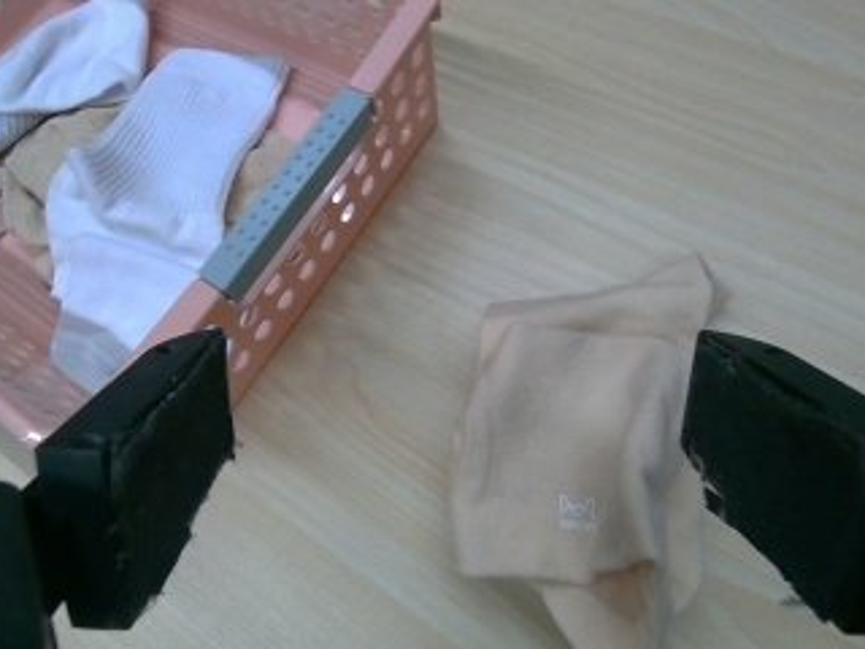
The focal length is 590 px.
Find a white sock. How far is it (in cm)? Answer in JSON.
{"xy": [141, 185], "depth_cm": 26.9}
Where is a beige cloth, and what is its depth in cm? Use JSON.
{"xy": [579, 496], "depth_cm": 20.2}
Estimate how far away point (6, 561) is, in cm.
5.3
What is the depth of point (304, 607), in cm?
21.7
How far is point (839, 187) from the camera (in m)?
0.24
